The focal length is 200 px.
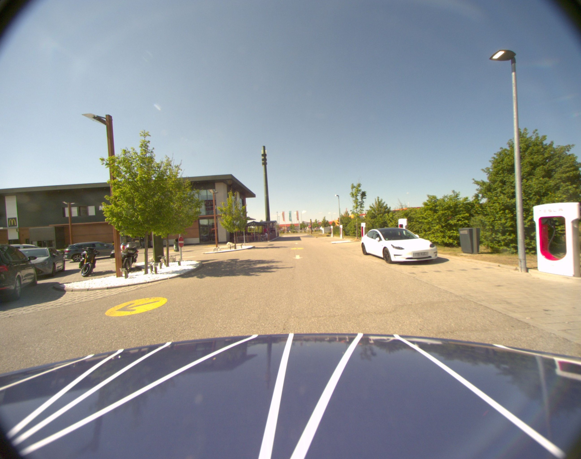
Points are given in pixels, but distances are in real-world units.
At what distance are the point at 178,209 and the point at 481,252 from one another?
585 inches

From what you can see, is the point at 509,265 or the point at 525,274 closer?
the point at 525,274

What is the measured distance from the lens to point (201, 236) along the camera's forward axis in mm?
29411

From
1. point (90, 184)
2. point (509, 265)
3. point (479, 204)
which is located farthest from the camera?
point (90, 184)

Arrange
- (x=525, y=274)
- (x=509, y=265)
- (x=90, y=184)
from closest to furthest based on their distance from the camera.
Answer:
(x=525, y=274), (x=509, y=265), (x=90, y=184)

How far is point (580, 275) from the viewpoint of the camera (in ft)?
16.8

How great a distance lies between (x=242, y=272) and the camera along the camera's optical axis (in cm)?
818

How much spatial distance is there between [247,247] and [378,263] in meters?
13.3

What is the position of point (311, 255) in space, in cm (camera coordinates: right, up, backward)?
(122, -145, -1259)

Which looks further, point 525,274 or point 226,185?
point 226,185

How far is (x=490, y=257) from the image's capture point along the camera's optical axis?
26.2 ft

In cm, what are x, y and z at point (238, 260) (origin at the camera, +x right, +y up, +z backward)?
(-312, -165, -1191)

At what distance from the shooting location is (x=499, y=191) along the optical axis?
10.2 meters

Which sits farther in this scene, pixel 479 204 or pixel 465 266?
pixel 479 204

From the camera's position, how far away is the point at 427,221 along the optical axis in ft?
40.3

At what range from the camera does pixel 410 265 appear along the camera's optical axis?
8.34 m

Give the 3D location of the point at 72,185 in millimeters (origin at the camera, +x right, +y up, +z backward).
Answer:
(-29472, 6224, -27495)

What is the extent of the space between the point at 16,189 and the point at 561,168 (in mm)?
52910

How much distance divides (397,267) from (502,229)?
13.6ft

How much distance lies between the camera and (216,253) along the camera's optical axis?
52.9 feet

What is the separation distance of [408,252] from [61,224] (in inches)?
1714

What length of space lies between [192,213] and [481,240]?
13.3m

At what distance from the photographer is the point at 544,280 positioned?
494 centimetres
